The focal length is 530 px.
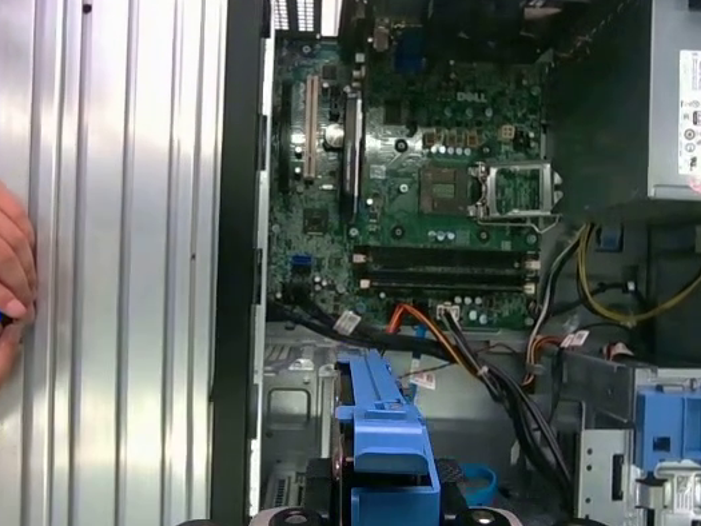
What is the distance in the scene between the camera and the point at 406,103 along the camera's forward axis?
464mm

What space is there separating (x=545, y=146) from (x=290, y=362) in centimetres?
30.7

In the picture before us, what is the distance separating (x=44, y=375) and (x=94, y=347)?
0.160 feet

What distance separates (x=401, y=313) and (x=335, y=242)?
0.084 meters

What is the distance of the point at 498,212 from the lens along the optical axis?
18.28 inches

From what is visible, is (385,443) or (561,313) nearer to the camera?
(385,443)

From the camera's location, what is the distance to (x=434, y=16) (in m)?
0.355

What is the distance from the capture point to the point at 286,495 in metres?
0.405

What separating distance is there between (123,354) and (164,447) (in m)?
0.090

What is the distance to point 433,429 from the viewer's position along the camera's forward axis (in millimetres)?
473

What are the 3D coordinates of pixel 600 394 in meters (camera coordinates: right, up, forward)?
(0.169, -0.089, 0.356)

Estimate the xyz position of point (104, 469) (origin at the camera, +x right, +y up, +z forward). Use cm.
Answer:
(-21.4, -18.0, 45.0)

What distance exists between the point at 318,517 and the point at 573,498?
10.53 inches

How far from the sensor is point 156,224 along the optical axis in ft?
1.522

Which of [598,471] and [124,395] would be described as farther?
[124,395]

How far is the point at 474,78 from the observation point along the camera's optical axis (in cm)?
47.0

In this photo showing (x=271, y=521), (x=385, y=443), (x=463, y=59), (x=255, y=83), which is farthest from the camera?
(x=463, y=59)

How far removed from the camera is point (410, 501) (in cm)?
12.4

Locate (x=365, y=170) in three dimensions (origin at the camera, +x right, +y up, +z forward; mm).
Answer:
(13, 79, 459)

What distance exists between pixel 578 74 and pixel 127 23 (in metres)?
0.387

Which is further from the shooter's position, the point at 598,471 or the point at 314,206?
the point at 314,206

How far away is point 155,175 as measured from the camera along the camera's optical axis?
18.34 inches

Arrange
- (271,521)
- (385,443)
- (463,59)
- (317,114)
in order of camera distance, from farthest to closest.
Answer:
(317,114), (463,59), (385,443), (271,521)
